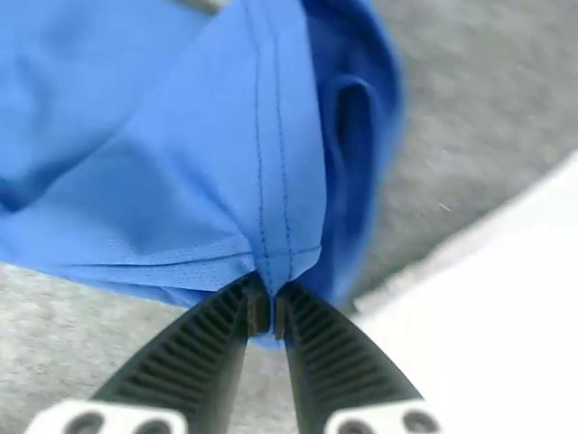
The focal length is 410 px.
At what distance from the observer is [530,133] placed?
180mm

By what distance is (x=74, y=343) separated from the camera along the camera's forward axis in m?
0.233

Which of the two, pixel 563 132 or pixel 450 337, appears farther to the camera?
pixel 450 337

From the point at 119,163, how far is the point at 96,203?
0.84 inches

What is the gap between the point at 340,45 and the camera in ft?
0.512

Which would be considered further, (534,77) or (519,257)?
(519,257)

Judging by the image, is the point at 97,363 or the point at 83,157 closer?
the point at 83,157

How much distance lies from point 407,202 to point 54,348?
0.213 meters

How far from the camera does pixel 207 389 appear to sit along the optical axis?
0.280 feet

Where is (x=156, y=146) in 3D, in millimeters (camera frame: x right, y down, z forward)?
(-60, -30, 173)

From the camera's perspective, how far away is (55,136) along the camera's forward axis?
0.576 feet

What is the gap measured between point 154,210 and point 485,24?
0.156 meters

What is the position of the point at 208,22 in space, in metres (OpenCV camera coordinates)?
(-0.034, -0.075, 0.157)

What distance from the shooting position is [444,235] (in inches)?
7.90

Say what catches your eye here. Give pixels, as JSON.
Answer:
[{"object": "blue shirt", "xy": [226, 154]}]

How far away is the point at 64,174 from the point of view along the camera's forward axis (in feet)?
0.595

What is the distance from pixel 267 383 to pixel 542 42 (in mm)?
221

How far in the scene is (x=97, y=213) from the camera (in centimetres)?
18.1
